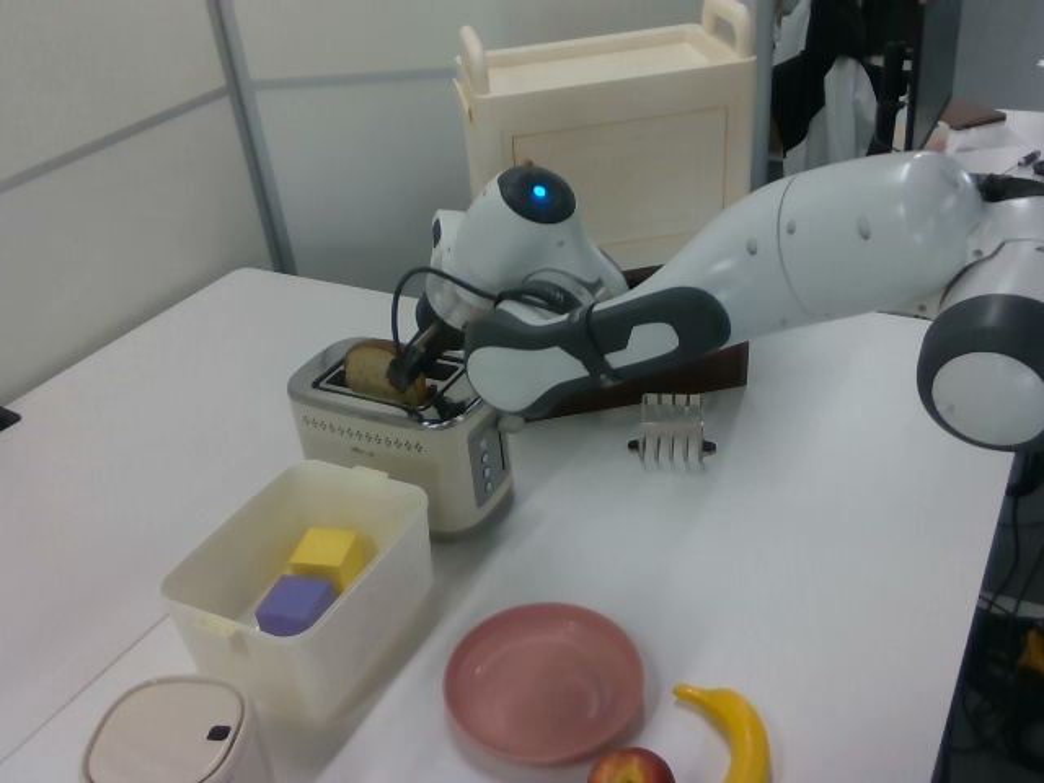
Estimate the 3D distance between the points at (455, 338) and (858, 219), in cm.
46.1
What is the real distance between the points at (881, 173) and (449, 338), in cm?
48.1
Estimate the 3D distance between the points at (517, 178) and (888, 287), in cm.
33.6
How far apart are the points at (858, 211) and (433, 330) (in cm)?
47.7
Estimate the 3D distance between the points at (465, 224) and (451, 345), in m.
0.165
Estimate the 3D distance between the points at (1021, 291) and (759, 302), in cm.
17.4
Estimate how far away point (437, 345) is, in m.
1.021
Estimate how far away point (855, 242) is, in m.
0.650
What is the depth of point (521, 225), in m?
0.841
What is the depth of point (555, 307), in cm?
84.8
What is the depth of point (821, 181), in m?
0.678
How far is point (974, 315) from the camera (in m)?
0.595
